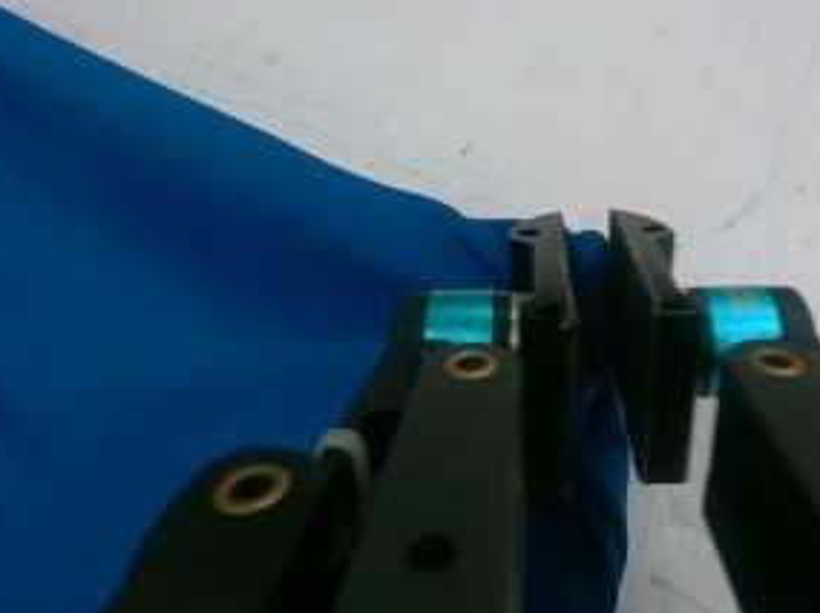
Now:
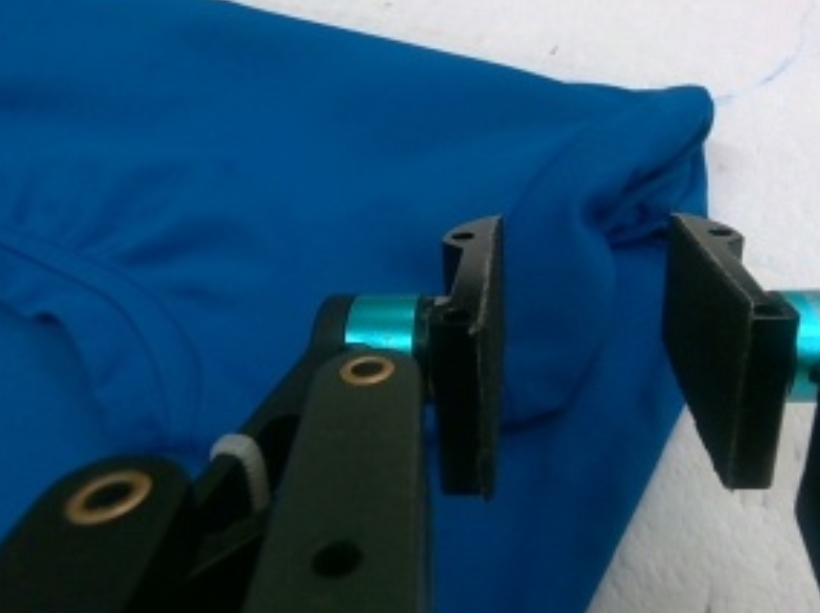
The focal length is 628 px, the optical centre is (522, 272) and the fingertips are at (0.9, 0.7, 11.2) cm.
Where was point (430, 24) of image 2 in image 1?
[315, 90]
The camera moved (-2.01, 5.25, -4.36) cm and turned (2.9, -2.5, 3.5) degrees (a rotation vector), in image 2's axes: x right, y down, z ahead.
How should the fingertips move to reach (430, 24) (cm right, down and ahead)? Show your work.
Match in image 1: (315, 90)
Lens distortion: small
With the camera's turn undone = (315, 90) rotated by (-2.9, 2.5, -3.5) degrees = (338, 138)
Parallax in y = 138 - 24 = 114 px
Pixels from centre = 138 - 272 = -134 px
Depth = (focal length · move down - pixels from centre · move ahead) / parallax = (628 · 5.25 - (-134) · (-4.36)) / 114 = (3297 - 584.24) / 114 = 2712.76 / 114 = 23.8 cm
Right of the camera = (x - centre x) · depth / focal length = (430 - 522) · 23.8 / 628 = -3.5 cm
Down from the camera = (y - centre y) · depth / focal length = (24 - 272) · 23.8 / 628 = -9.4 cm
Offset = (right, down, depth) - fingertips = (-3.5, -9.4, 23.8) - (0.9, 0.7, 11.2) = (-4.4, -10.1, 12.6) cm
Between the fingers? no
